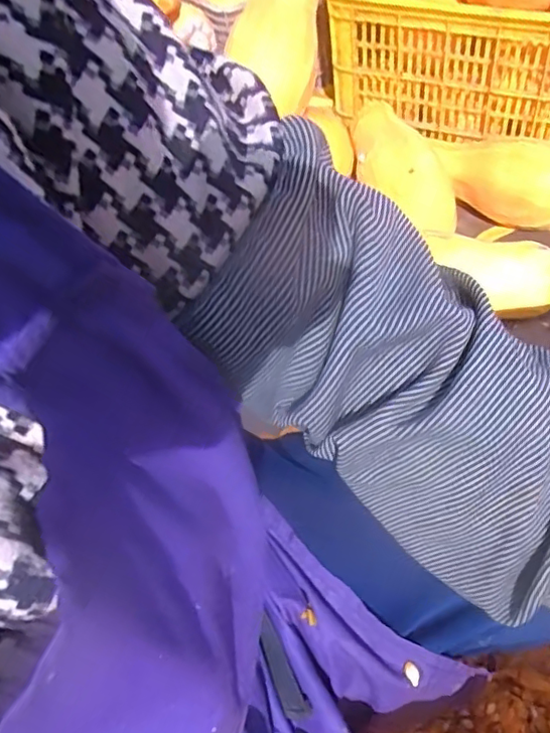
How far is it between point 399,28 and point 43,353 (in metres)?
1.077

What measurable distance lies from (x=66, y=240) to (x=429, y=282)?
5.33 inches

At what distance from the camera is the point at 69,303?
0.476ft

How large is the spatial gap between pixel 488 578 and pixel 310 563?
114 millimetres

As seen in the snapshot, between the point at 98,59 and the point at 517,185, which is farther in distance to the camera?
the point at 517,185

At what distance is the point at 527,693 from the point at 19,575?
20.28 inches

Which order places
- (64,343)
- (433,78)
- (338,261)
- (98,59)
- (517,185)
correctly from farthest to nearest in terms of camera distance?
1. (433,78)
2. (517,185)
3. (338,261)
4. (98,59)
5. (64,343)

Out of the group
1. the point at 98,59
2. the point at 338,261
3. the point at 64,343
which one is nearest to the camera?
the point at 64,343

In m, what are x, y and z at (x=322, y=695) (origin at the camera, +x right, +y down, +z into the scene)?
(0.026, 0.178, 0.295)

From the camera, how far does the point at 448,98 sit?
1.087 metres

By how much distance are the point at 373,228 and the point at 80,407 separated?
0.121 meters

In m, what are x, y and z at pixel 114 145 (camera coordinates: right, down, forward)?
(-0.043, -0.060, 0.184)

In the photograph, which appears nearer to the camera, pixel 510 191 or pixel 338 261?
pixel 338 261

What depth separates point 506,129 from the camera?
3.528 feet

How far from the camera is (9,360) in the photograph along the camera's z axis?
0.469 ft

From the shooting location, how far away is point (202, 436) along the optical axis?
189 millimetres

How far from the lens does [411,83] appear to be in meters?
1.100

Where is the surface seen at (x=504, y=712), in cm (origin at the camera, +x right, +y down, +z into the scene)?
(20.0, 30.3, 45.5)

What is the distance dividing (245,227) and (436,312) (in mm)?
75

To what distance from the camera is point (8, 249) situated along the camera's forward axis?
138 millimetres

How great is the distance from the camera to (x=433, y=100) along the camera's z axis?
3.614ft

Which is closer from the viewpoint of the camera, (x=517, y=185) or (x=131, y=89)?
(x=131, y=89)

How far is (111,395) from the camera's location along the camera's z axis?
159mm
